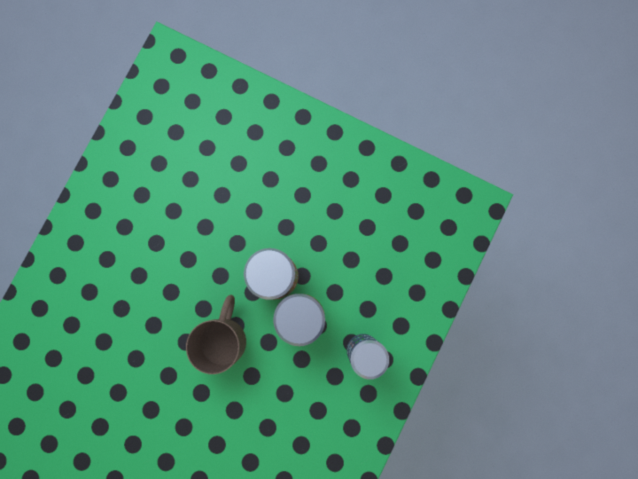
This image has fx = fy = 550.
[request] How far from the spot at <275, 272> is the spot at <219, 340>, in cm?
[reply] 17.8
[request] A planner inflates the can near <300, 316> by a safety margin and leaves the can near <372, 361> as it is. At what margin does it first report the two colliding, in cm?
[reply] 4.8
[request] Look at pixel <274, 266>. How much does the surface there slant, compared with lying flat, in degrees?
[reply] 0
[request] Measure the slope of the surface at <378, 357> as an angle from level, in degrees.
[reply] 0
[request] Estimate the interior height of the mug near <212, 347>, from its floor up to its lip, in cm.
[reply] 8.5
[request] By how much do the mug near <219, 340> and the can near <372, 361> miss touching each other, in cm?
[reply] 16.0
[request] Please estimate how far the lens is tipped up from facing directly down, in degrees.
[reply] 6
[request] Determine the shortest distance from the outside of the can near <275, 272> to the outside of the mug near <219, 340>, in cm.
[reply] 3.1
